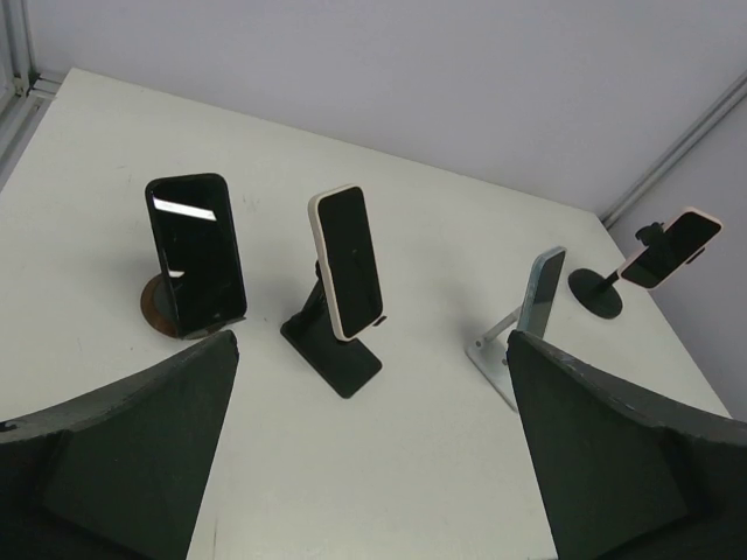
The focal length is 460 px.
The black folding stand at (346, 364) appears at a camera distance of 0.53m.
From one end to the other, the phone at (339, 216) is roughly 0.15m.
